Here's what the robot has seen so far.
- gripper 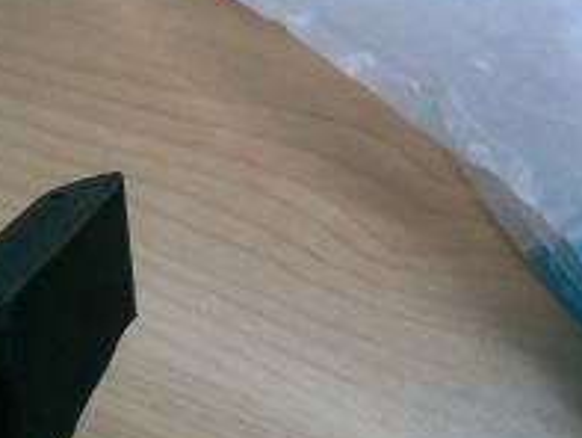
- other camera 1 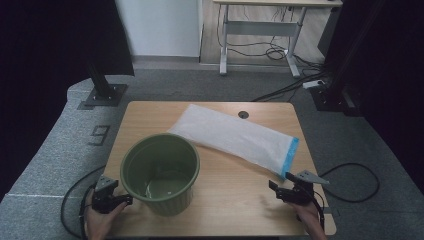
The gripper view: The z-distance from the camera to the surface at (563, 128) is 0.167 meters.
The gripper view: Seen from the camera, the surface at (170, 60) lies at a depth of 0.228 meters.
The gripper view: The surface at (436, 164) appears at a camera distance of 0.173 meters.
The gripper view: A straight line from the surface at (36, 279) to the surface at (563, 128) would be 0.141 meters long.
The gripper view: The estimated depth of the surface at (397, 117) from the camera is 0.187 meters.
